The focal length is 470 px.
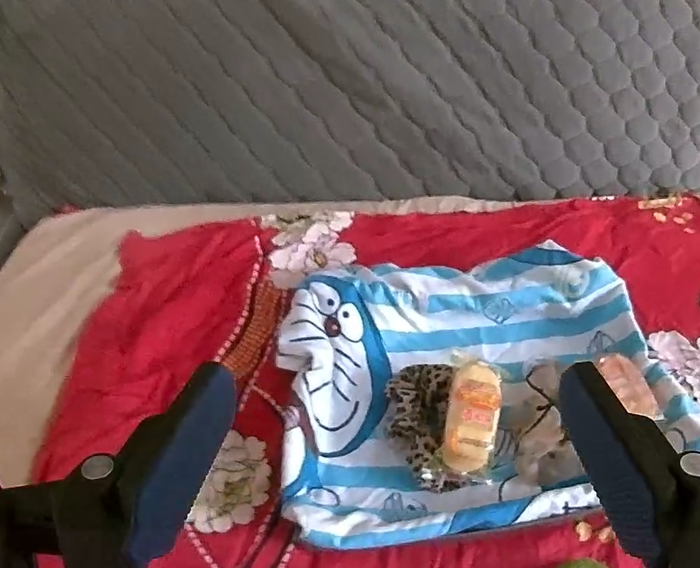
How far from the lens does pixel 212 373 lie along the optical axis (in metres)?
0.105

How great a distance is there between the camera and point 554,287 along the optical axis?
0.418 meters

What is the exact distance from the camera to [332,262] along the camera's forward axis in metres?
0.527

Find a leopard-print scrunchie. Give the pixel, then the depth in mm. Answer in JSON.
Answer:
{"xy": [413, 404], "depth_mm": 369}

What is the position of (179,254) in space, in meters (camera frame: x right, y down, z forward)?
(-0.196, -0.031, 0.520)

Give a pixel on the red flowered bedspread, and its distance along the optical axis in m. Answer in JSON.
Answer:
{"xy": [163, 327], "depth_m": 0.450}

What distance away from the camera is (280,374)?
0.418 metres

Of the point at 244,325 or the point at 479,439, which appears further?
the point at 244,325

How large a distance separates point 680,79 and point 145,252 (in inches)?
30.31

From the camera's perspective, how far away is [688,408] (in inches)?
11.44

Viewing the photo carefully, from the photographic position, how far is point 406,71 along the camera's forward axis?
21.03 inches

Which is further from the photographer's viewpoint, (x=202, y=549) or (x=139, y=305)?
(x=139, y=305)

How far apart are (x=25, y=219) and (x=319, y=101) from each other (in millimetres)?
517

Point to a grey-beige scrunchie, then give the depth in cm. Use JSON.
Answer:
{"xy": [543, 422], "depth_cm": 32.6}

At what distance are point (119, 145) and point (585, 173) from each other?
2.164ft

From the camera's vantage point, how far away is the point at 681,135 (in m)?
0.575

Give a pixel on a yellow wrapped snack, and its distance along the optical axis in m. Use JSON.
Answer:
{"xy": [471, 416], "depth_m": 0.329}

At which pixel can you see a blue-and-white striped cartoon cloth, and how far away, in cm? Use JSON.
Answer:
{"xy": [471, 318], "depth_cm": 43.5}

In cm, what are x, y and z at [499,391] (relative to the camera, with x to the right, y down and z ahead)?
(11.3, 8.4, 34.5)

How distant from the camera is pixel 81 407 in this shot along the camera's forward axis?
1.237ft

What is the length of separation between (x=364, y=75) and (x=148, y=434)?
53.6cm

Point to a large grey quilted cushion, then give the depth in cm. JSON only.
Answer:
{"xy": [409, 4], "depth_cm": 49.0}

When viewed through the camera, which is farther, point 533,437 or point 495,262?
point 495,262
